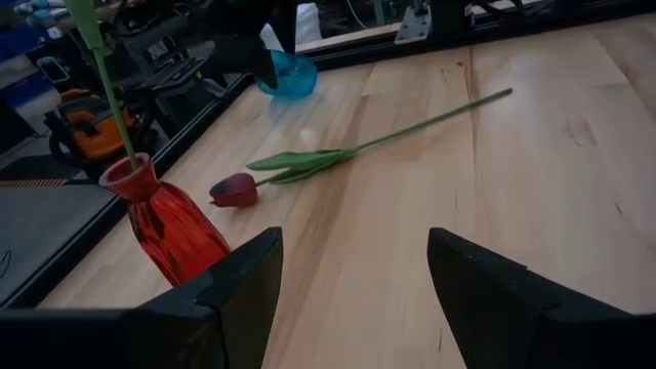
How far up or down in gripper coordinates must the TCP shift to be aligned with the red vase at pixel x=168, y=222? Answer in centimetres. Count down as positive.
5.3
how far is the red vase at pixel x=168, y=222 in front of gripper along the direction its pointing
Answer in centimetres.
12.4
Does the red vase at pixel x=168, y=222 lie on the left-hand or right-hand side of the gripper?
left
